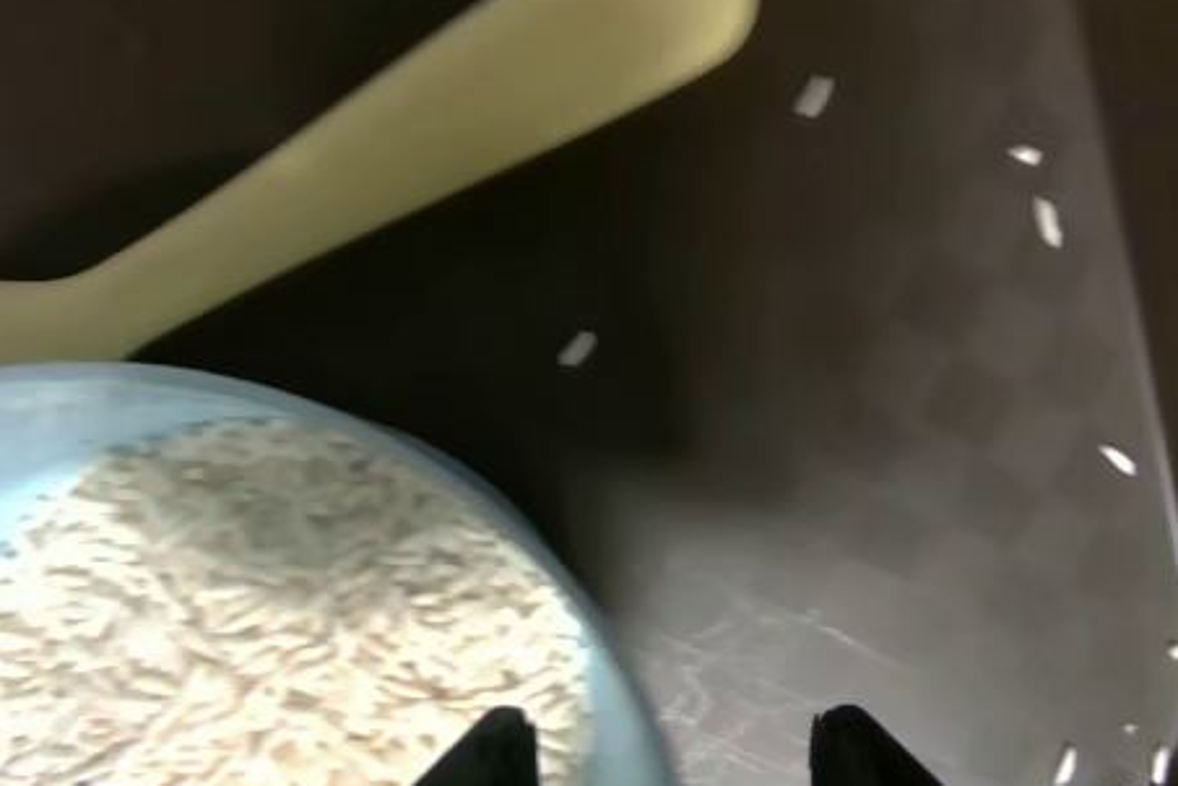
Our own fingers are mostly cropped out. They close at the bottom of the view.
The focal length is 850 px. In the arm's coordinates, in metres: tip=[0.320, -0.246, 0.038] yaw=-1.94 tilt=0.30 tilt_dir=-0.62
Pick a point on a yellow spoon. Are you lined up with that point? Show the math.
Yellow spoon: pixel (565, 50)
Spot straight below the gripper: (641, 615)
Gap right in the picture ≈ -0.012 m
Gap up in the picture ≈ 0.086 m
Picture right, in the arm's axes = (cos(yaw), sin(yaw)) = (cos(-1.94), sin(-1.94)) = (-0.361, -0.933)
Picture up, in the arm's axes = (-sin(yaw), cos(yaw)) = (0.933, -0.361)
Move = gap right × picture right + gap up × picture up = -0.012 × (-0.361, -0.933) + 0.086 × (0.933, -0.361) = (0.085, -0.020) m
Goal = tip + move = (0.320, -0.246) + (0.085, -0.020) = (0.405, -0.266) m
Length of the move = √(0.085² + (-0.020)²) = 0.087 m
Lined up (within 0.02 m)? 0.087 ≥ 0.02, so no
